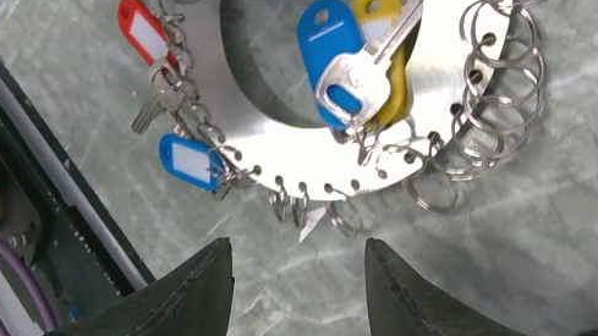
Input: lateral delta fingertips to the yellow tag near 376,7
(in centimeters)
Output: 2.6 cm to the right.
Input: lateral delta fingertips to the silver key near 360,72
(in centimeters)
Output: 2.0 cm to the right.
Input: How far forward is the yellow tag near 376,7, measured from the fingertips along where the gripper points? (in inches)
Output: About 2.9 in.
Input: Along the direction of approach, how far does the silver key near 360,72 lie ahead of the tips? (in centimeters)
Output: About 5.2 cm.
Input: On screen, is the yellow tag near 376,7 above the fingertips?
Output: Yes.
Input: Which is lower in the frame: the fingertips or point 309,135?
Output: The fingertips.
